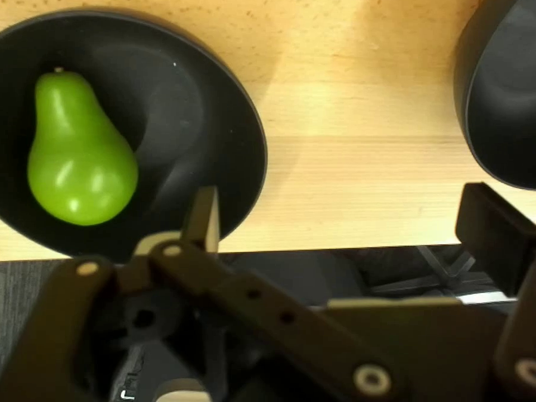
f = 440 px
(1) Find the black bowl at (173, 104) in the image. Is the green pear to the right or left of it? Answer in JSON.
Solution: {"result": "left"}
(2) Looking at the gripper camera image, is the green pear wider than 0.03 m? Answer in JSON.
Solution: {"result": true}
